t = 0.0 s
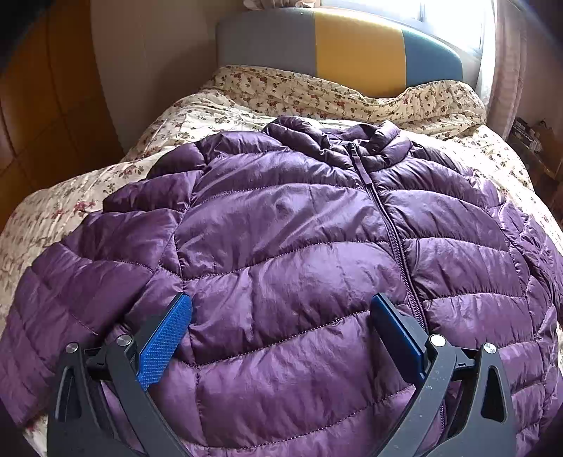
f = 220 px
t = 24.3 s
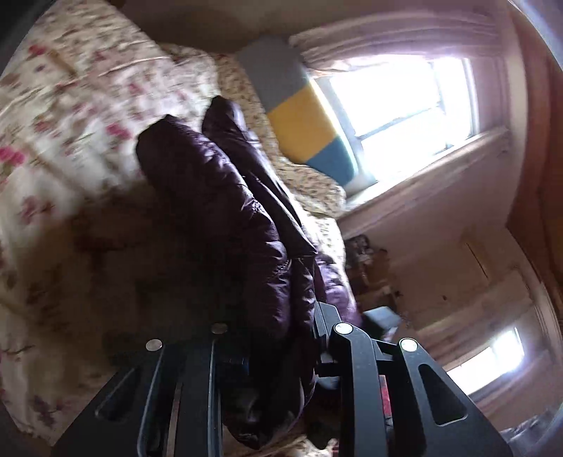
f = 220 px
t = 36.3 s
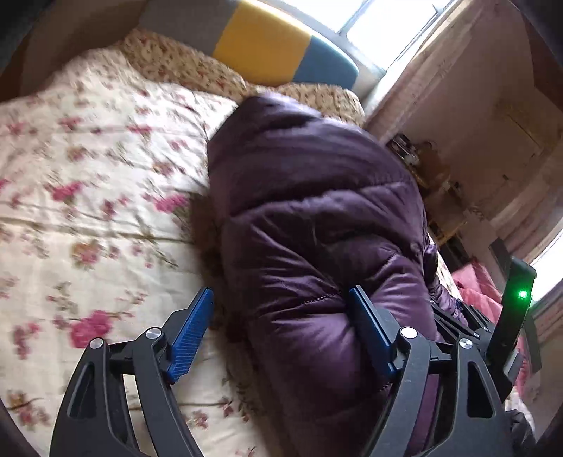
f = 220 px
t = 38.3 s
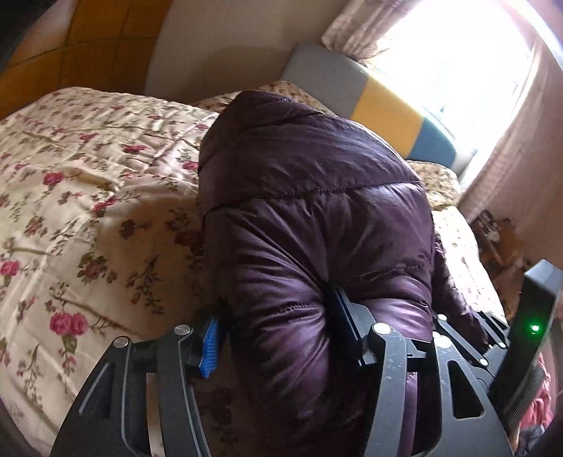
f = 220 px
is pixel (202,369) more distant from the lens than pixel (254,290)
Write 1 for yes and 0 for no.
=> 0
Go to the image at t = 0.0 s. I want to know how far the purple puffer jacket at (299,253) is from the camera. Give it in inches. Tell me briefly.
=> 5.3 inches or so.
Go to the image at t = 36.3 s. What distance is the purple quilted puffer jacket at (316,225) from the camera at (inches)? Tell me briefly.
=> That's 4.5 inches.
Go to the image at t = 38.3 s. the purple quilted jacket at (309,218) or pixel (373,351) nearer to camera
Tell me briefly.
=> Pixel (373,351).
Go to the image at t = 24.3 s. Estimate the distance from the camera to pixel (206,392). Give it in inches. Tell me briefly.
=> It's 1.9 inches away.
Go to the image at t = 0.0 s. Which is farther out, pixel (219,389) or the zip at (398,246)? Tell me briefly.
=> The zip at (398,246) lies farther out.
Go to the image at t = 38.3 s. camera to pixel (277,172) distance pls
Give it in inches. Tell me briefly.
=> Somewhere near 4.0 inches.
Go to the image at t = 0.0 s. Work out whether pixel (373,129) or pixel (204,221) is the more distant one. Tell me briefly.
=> That's pixel (373,129).
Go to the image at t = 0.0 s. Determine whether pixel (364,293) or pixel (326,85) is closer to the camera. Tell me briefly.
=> Pixel (364,293) sits closer.
